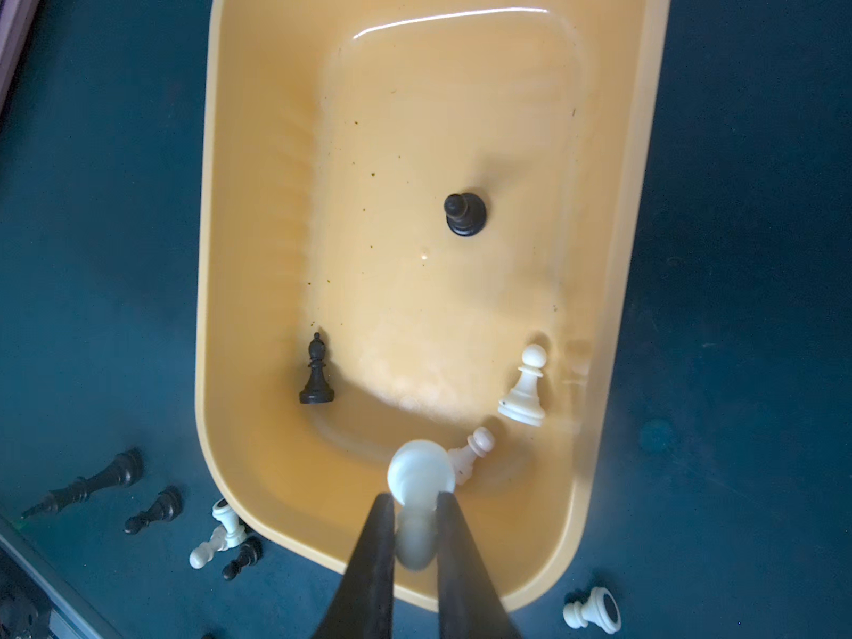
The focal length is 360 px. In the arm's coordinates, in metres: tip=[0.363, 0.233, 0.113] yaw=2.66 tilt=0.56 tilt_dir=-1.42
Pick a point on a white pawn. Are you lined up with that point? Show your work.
White pawn: at (522, 407)
Where the gripper would land: (469, 415)
Gap right in the image: about 0.027 m
Gap up in the image: about 0.011 m
Image right, in the arm's axes = (cos(yaw), sin(yaw)) = (cos(2.66), sin(2.66)) = (-0.886, 0.463)
Image up, in the arm's axes = (-sin(yaw), cos(yaw)) = (-0.463, -0.886)
Move = gap right * image right + gap up * image up = 0.027 * (-0.886, 0.463) + 0.011 * (-0.463, -0.886) = (-0.029, 0.003) m
Target = tip + move = (0.363, 0.233) + (-0.029, 0.003) = (0.334, 0.236) m
Length of the move = sqrt((-0.029)^2 + 0.003^2) = 0.029 m
Lined up (within 0.02 m)? 0.029 >= 0.02, so no
